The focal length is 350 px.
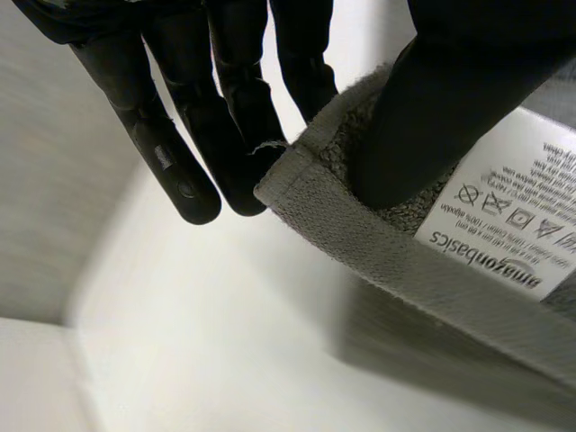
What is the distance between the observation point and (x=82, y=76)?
51.2 centimetres

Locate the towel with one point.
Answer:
(360, 234)

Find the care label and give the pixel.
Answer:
(513, 217)
